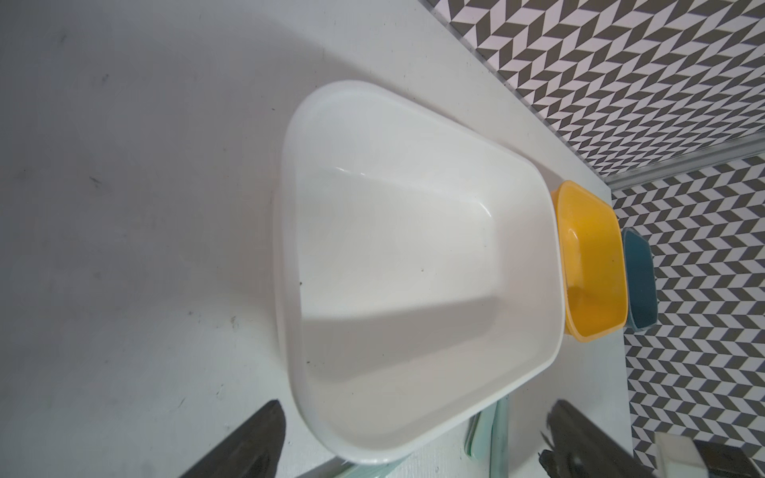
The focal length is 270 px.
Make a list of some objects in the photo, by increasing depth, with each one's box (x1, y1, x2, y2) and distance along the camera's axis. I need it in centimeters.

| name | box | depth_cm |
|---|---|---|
| white plastic tub | [275, 81, 565, 463] | 23.2 |
| green plastic utensil | [465, 402, 497, 460] | 25.4 |
| yellow plastic container | [552, 181, 628, 342] | 44.3 |

